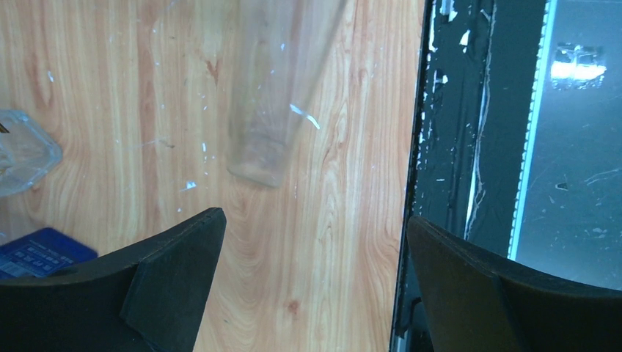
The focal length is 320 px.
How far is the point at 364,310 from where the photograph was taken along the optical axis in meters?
0.362

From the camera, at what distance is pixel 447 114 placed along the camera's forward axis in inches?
13.03

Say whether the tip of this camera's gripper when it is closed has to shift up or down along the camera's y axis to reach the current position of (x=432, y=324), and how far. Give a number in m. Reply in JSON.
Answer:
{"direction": "down", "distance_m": 0.035}

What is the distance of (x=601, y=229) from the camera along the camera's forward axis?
1.200 ft

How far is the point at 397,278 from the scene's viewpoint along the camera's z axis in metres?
0.359

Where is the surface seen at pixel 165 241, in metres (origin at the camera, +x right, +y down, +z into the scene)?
(-0.049, 0.020, 0.101)

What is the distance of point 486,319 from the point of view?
7.9cm

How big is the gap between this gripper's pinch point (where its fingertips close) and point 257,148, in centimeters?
18.8

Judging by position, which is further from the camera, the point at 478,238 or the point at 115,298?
the point at 478,238

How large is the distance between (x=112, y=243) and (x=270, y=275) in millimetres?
166

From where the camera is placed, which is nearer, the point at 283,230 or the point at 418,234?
the point at 418,234

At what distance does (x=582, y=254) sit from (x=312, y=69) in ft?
1.244

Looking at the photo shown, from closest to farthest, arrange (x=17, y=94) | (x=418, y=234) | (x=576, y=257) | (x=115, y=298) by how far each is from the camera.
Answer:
(x=115, y=298), (x=418, y=234), (x=17, y=94), (x=576, y=257)

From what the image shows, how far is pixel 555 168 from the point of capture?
1.143 ft

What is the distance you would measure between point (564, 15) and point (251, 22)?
318 millimetres

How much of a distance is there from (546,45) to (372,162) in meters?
0.217

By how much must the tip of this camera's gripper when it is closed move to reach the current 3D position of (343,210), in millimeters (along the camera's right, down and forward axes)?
(30, 15, 190)

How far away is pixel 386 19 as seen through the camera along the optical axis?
1.017 ft

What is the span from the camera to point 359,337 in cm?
36.8

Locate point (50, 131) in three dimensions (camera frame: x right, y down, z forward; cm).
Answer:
(-25.6, -4.6, 30.1)

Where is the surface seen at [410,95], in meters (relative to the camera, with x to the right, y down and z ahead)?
(0.096, -0.086, 0.325)

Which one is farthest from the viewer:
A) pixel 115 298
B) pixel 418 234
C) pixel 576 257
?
pixel 576 257

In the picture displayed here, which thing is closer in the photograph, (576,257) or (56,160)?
(56,160)

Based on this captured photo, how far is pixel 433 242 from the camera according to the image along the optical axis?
0.381 ft

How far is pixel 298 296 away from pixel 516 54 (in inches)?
13.58

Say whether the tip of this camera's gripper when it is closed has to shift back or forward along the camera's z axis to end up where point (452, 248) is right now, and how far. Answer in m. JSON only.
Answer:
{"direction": "back", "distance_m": 0.049}

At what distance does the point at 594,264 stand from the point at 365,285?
0.911 ft
